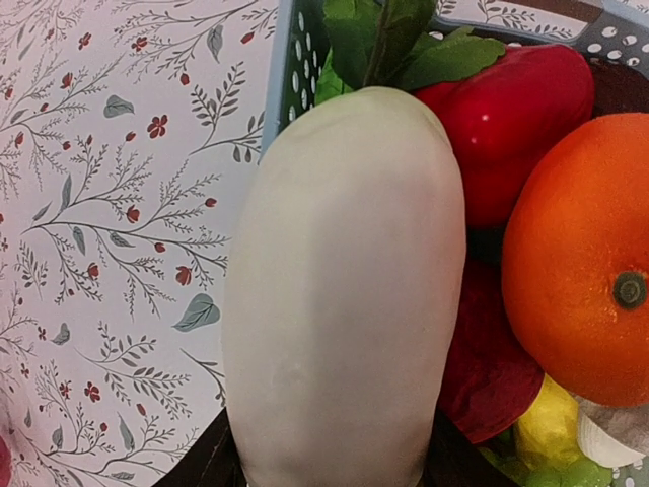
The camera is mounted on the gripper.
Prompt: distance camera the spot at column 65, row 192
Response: 0.21 metres

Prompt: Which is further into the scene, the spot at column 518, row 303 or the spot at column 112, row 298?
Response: the spot at column 112, row 298

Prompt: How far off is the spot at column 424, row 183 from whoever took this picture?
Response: 0.06 metres

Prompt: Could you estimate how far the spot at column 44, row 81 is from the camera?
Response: 0.22 metres

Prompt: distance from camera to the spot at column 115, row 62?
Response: 0.21 metres

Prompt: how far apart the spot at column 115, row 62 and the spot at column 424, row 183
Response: 0.27 metres

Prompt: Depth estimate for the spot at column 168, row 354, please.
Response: 0.20 metres

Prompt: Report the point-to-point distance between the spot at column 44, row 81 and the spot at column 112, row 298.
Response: 0.22 metres

